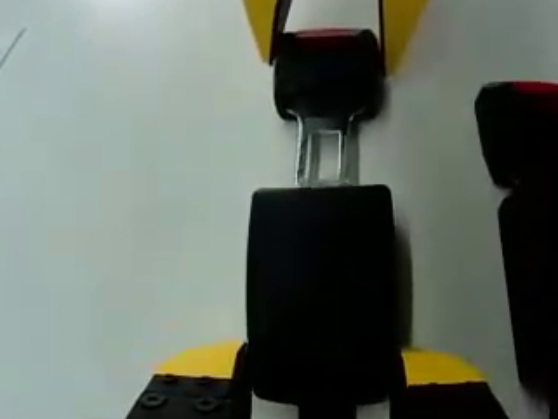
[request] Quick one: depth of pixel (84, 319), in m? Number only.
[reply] 0.154
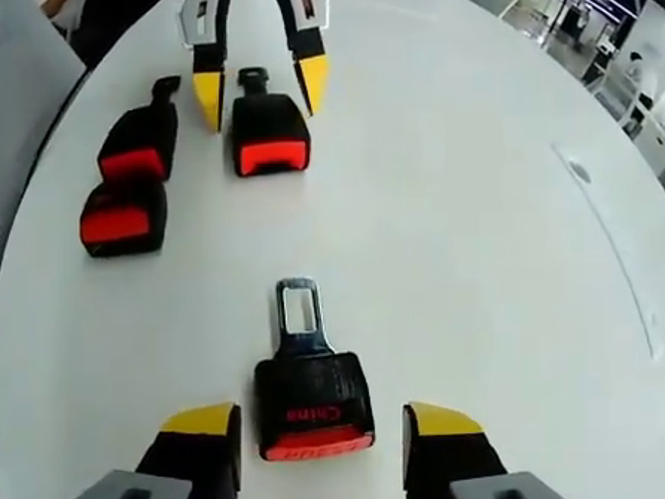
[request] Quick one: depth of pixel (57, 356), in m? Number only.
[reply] 0.122
